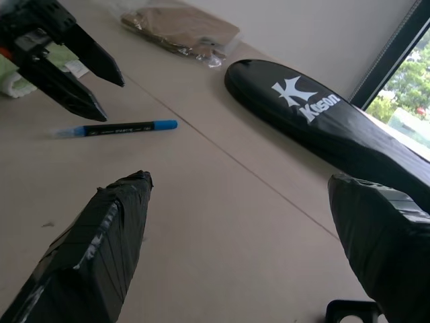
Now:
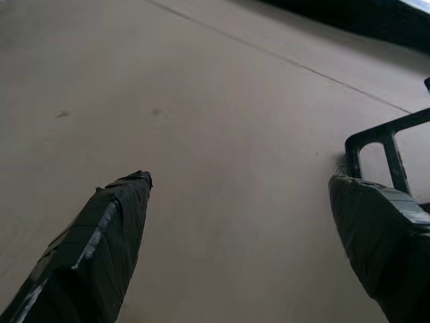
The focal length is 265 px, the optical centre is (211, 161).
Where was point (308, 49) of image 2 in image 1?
[316, 186]
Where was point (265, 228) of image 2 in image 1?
out of view
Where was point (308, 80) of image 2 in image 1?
[310, 222]
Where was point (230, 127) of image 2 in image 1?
[223, 268]
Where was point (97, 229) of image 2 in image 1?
on the gripper
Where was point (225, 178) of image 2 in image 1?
out of view
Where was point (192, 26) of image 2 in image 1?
[212, 140]
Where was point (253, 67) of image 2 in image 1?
[260, 198]
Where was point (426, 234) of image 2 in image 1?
on the gripper
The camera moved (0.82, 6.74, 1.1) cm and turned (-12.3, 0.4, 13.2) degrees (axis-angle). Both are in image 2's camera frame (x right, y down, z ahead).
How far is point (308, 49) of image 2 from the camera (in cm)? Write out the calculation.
Match in image 1: (316, 186)
Lens distortion: small
Corrected for the turn = (316, 186) rotated by (12.3, -0.4, -13.2) degrees = (312, 105)
Parallax in y = 105 - 49 = 56 px
Pixels from centre = 105 - 161 = -56 px
Depth = (focal length * move down - pixels from centre * move ahead) / parallax = (265 * 6.74 - (-56) * 1.1) / 56 = (1786.1 - (-61.6)) / 56 = 1847.7 / 56 = 33.0 cm
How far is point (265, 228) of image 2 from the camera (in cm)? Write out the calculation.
Match in image 1: out of view, so can't triangulate
Estimated depth ≈ 17.3 cm
